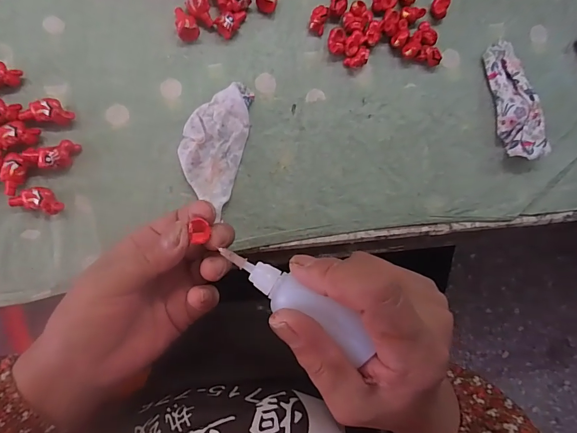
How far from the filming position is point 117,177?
11.55 inches

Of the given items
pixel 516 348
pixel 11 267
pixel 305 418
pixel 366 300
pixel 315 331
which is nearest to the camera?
pixel 366 300

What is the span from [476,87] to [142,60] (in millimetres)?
286

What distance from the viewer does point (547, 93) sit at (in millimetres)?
362

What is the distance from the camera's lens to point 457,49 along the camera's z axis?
0.34 m

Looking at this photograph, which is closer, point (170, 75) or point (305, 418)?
point (305, 418)

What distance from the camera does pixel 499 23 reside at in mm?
347

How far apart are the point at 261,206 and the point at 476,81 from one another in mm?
220

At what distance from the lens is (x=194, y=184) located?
11.73 inches

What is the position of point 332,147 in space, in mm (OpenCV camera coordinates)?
(37, -59, 324)

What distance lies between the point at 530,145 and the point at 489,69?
7.4cm

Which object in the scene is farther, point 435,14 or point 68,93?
point 435,14

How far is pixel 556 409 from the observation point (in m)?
1.19

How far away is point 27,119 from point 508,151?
1.286 feet

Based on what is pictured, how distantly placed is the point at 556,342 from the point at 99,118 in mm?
1351

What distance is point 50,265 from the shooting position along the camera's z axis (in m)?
0.28

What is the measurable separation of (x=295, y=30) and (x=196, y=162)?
0.14m

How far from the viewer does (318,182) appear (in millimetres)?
323

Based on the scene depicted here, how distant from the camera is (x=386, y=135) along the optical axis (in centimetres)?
33.3

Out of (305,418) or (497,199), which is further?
(497,199)

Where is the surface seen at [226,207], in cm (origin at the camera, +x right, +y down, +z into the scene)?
(-5.1, -0.7, 30.8)

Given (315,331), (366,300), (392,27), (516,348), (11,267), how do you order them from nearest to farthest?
(366,300) → (315,331) → (11,267) → (392,27) → (516,348)

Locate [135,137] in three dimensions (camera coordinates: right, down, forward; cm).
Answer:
(-12.3, -6.3, 29.5)
